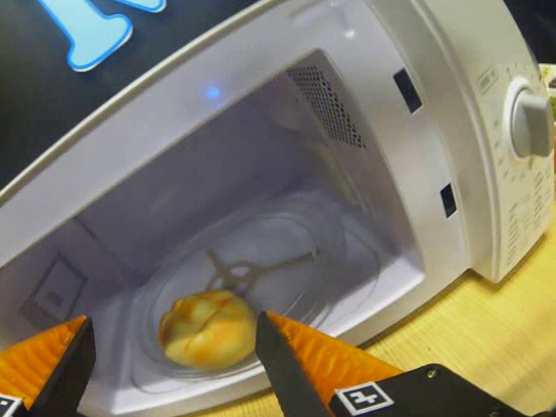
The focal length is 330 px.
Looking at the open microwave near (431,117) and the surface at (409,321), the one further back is the surface at (409,321).
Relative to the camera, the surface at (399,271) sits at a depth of 8.9 inches.
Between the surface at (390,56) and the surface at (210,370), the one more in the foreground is the surface at (390,56).
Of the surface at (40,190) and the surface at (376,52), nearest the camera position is the surface at (40,190).
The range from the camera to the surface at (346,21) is 5.0 inches.
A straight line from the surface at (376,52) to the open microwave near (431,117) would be 2.0 inches long.
